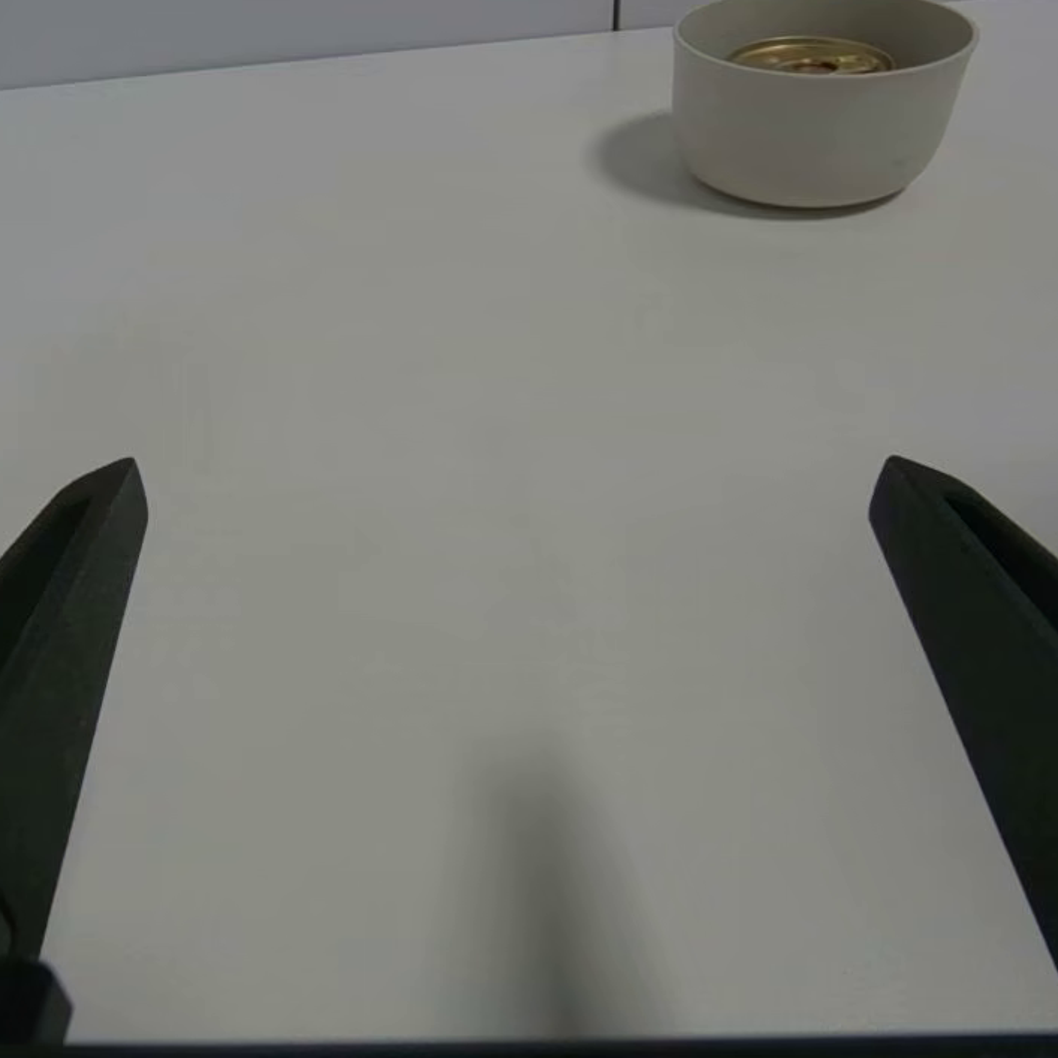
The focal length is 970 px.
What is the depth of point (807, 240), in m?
0.371
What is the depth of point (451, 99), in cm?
51.2
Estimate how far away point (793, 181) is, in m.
0.371
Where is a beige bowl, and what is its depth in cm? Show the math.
Pixel: (796, 139)
Edges: (674, 98), (955, 98)
Size in pixels = 955 - 674 = 281 px
Actual size ≈ 10.2 cm
Distance from the camera = focal length * actual size / size in pixels = 970 * 10.2 / 281 = 35.2 cm
